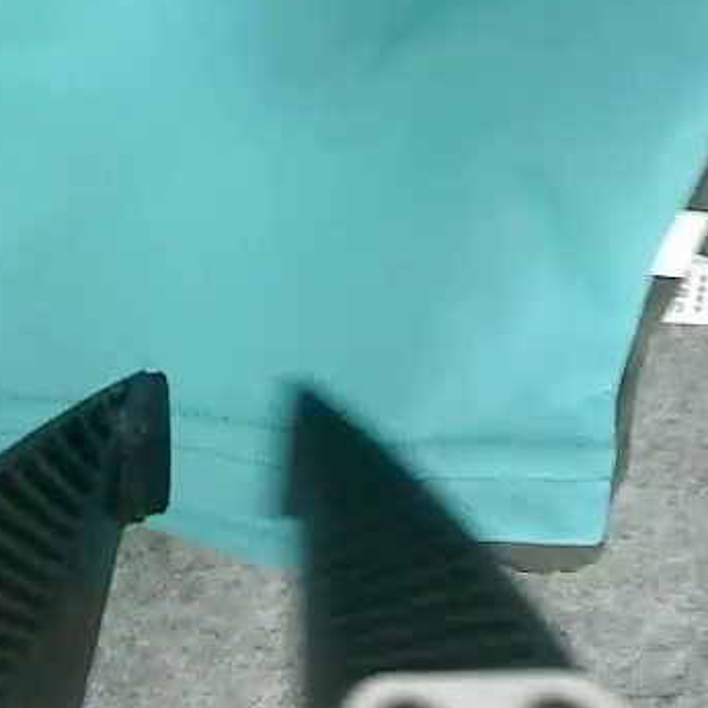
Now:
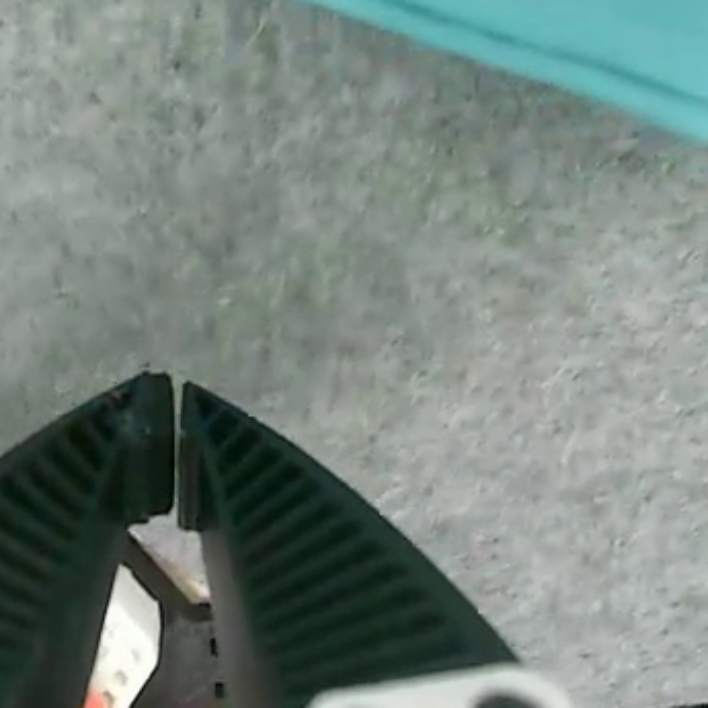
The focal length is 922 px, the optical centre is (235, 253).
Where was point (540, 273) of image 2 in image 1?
[221, 623]
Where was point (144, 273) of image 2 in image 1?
out of view
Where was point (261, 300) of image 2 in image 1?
out of view
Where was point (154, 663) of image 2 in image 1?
out of view
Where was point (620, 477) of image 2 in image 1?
out of view
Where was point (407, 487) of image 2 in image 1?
out of view
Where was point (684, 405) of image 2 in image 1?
out of view
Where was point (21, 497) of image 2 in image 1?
on the gripper
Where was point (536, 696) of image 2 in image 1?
on the gripper
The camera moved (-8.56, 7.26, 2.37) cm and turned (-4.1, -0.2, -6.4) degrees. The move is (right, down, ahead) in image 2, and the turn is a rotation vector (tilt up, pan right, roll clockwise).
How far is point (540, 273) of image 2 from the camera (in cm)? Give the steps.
In image 1: (221, 623)
Lens distortion: small
Corrected for the turn = (221, 623) rotated by (4.1, 0.2, 6.4) degrees = (188, 545)
Disparity in x = 188 - 540 = -352 px
Pixels from centre = 188 - 235 = -47 px
Depth = (focal length * move right - pixels from centre * move ahead) / disparity = (922 * (-8.56) - (-47) * 2.37) / (-352) = (-7892.32 - (-111.39)) / (-352) = -7780.93 / (-352) = 22.1 cm
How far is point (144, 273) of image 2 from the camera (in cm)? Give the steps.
In image 1: out of view, so can't triangulate
Depth: about 22.4 cm
